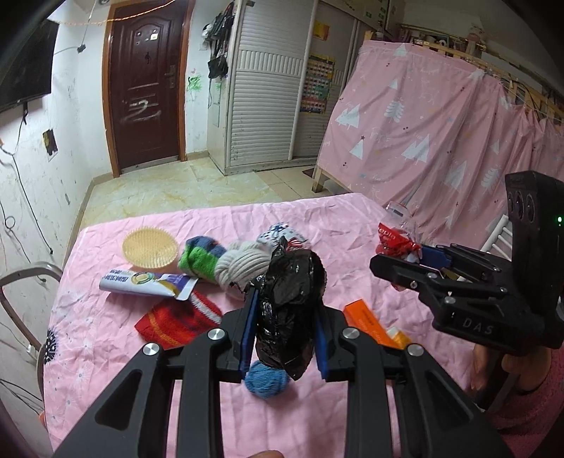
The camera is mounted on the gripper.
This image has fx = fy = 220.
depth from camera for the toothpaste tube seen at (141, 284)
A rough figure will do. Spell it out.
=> seven inches
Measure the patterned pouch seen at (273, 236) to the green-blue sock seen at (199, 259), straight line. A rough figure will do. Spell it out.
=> four inches
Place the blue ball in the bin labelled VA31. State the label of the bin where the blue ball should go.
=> VA31
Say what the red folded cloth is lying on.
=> The pink tablecloth
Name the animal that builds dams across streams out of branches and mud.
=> The beaver builds dams out of branches and mud.
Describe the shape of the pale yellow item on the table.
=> It is round and looks like a flat disc.
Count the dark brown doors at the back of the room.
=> One door
